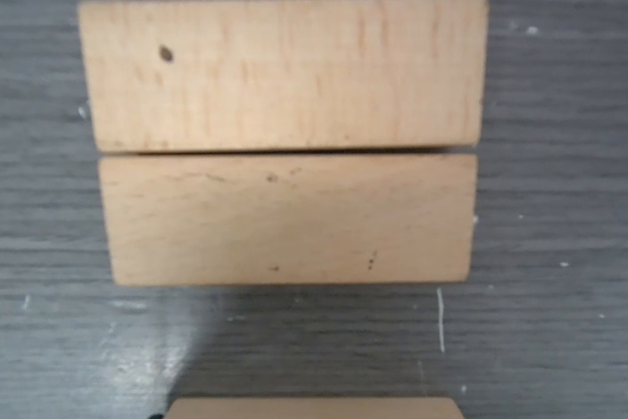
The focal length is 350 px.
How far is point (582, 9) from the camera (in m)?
0.076
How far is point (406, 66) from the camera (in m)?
0.065
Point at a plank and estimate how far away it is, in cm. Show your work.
Location: (335, 72)
Edge pixels: (86, 77), (484, 70)
Size in pixels = √((484 - 86)² + (77 - 70)²) = 398 px
Real size ≈ 7.4 cm
Depth = focal length · real size / size in pixels = 350 · 7.4 / 398 = 6.5 cm
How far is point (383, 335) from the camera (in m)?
0.090
